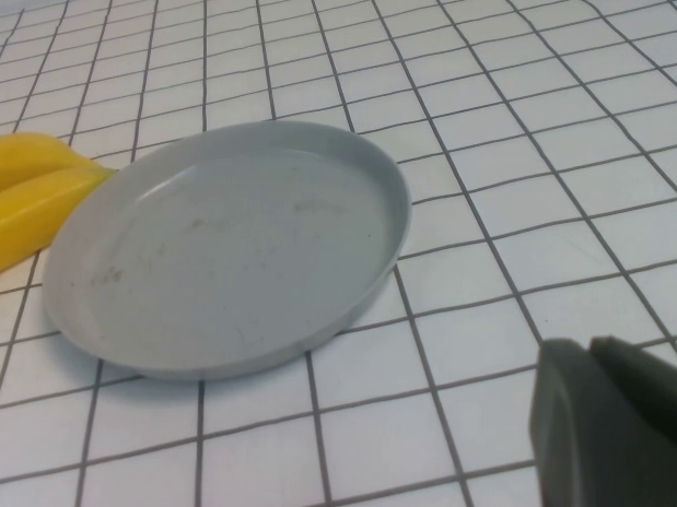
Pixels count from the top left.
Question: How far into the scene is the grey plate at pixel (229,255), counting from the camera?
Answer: 35.2 cm

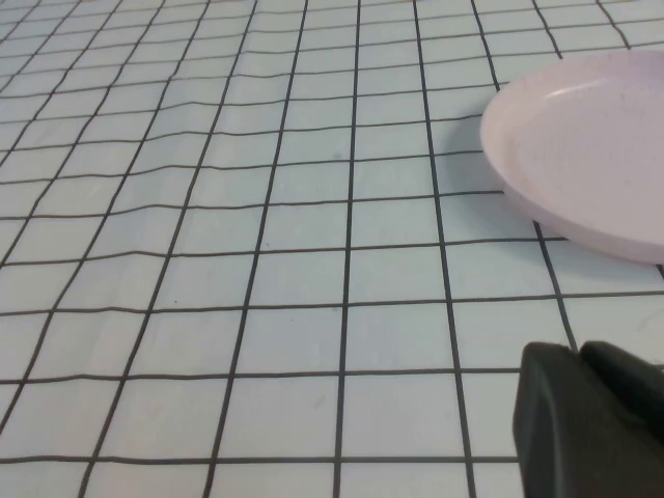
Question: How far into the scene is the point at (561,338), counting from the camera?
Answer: 26.4 cm

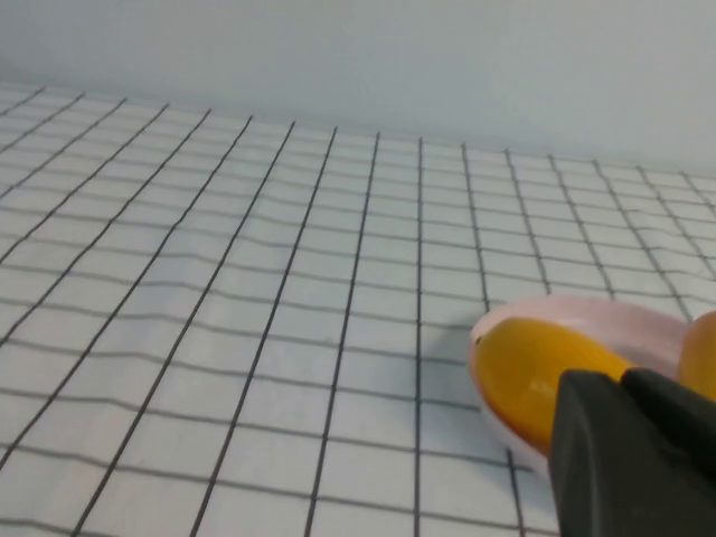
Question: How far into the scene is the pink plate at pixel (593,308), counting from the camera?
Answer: 45.3 cm

